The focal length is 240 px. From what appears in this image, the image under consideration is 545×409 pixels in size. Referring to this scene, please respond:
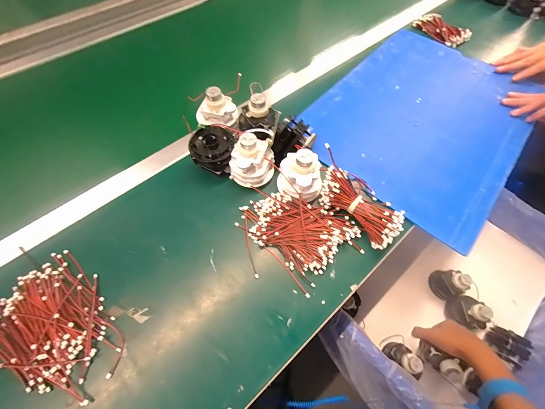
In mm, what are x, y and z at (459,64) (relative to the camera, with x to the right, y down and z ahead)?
(426, -319, 553)

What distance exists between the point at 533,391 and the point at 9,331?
840mm

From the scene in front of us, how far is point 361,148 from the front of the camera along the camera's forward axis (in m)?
0.441

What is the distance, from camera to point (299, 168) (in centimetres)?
34.3

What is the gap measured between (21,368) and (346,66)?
2.350 feet

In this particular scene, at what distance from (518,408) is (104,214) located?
0.624 m

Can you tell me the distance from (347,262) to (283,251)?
94 millimetres

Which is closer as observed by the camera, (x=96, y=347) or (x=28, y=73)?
(x=96, y=347)

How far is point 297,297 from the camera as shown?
32.7cm

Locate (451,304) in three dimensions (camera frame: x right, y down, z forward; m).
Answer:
(0.413, 0.230, 0.562)

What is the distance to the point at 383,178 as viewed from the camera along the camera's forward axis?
41.2cm

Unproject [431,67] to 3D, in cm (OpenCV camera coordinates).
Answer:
(35.7, -30.6, 54.5)

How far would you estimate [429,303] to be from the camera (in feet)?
1.926

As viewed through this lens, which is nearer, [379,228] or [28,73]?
[379,228]

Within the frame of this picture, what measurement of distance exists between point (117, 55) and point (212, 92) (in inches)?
18.13

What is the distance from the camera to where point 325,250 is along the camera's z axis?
33.5 cm

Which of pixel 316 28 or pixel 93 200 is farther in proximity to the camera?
pixel 316 28

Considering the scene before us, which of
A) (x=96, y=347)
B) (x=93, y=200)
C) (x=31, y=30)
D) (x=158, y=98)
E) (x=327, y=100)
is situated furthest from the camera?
(x=158, y=98)

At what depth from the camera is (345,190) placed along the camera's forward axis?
1.172ft

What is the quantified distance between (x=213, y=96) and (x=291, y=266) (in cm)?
28.7

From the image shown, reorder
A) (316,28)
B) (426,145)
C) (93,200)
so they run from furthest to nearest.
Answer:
(316,28)
(426,145)
(93,200)

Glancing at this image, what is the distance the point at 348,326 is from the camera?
458 mm

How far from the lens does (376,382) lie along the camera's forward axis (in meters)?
0.459
